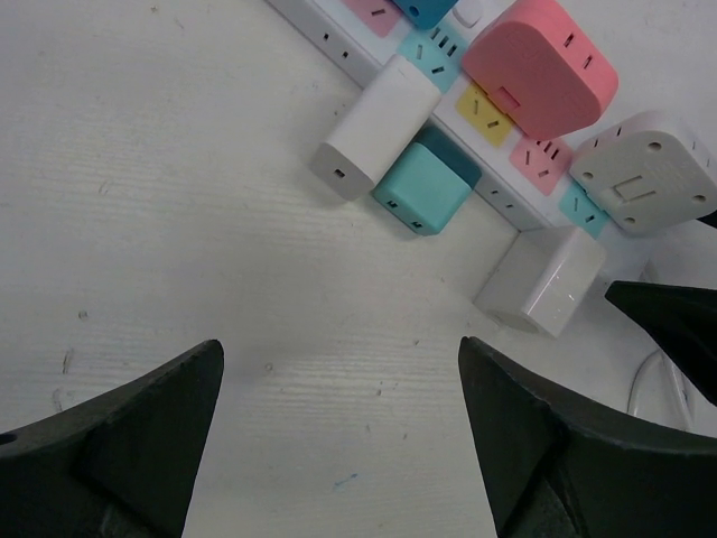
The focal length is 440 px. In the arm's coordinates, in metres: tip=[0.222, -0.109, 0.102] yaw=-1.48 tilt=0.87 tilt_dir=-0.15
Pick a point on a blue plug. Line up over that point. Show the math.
Blue plug: at (424, 21)
Going straight down, the gripper lands at: (301, 316)
Offset right in the picture ≈ 0.055 m
Offset up in the picture ≈ 0.150 m
Picture right, in the arm's axes = (cos(yaw), sin(yaw)) = (cos(-1.48), sin(-1.48)) = (0.091, -0.996)
Picture up, in the arm's axes = (-sin(yaw), cos(yaw)) = (0.996, 0.091)
Move = offset right × picture right + offset up × picture up = 0.055 × (0.091, -0.996) + 0.150 × (0.996, 0.091) = (0.154, -0.041) m
Target = tip + move = (0.222, -0.109) + (0.154, -0.041) = (0.376, -0.150) m
Length of the move = √(0.154² + (-0.041)²) = 0.159 m
Lined up to begin with (within 0.02 m)? 0.159 ≥ 0.02, so no
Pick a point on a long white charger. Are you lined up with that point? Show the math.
Long white charger: at (648, 170)
Going straight down, the gripper lands at: (301, 316)
Offset right in the picture ≈ 0.168 m
Offset up in the picture ≈ 0.077 m
Picture right, in the arm's axes = (cos(yaw), sin(yaw)) = (cos(-1.48), sin(-1.48)) = (0.091, -0.996)
Picture up, in the arm's axes = (-sin(yaw), cos(yaw)) = (0.996, 0.091)
Move = offset right × picture right + offset up × picture up = 0.168 × (0.091, -0.996) + 0.077 × (0.996, 0.091) = (0.092, -0.160) m
Target = tip + move = (0.222, -0.109) + (0.092, -0.160) = (0.314, -0.269) m
Length of the move = √(0.092² + (-0.160)²) = 0.185 m
Lined up (within 0.02 m)? 0.185 ≥ 0.02, so no
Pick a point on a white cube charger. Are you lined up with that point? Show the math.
White cube charger: at (549, 269)
Going straight down, the gripper lands at: (301, 316)
Offset right in the picture ≈ 0.118 m
Offset up in the picture ≈ 0.026 m
Picture right, in the arm's axes = (cos(yaw), sin(yaw)) = (cos(-1.48), sin(-1.48)) = (0.091, -0.996)
Picture up, in the arm's axes = (-sin(yaw), cos(yaw)) = (0.996, 0.091)
Move = offset right × picture right + offset up × picture up = 0.118 × (0.091, -0.996) + 0.026 × (0.996, 0.091) = (0.037, -0.115) m
Target = tip + move = (0.222, -0.109) + (0.037, -0.115) = (0.259, -0.224) m
Length of the move = √(0.037² + (-0.115)²) = 0.121 m
Lined up (within 0.02 m)? 0.121 ≥ 0.02, so no
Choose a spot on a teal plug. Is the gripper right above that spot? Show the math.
Teal plug: at (421, 191)
Going straight down, the gripper lands at: (301, 316)
Offset right in the picture ≈ 0.058 m
Offset up in the picture ≈ 0.067 m
Picture right, in the arm's axes = (cos(yaw), sin(yaw)) = (cos(-1.48), sin(-1.48)) = (0.091, -0.996)
Picture up, in the arm's axes = (-sin(yaw), cos(yaw)) = (0.996, 0.091)
Move = offset right × picture right + offset up × picture up = 0.058 × (0.091, -0.996) + 0.067 × (0.996, 0.091) = (0.072, -0.052) m
Target = tip + move = (0.222, -0.109) + (0.072, -0.052) = (0.294, -0.161) m
Length of the move = √(0.072² + (-0.052)²) = 0.089 m
Lined up (within 0.02 m)? 0.089 ≥ 0.02, so no
